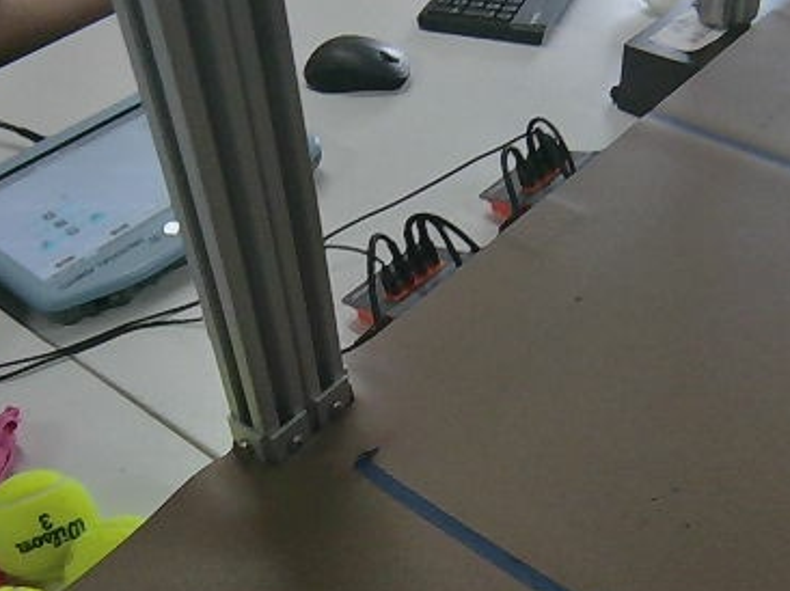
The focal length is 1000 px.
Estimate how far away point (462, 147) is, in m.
0.967
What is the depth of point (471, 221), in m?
0.866
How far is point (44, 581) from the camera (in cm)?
60.4
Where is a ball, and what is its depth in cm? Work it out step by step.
Position in the image: (31, 525)
Edge pixels: (0, 570), (64, 476)
Size in pixels = √((64 - 0)² + (570 - 476)²) = 114 px
True size ≈ 6.7 cm
Distance from the camera = focal length × true size / size in pixels = 1000 × 6.7 / 114 = 58.8 cm
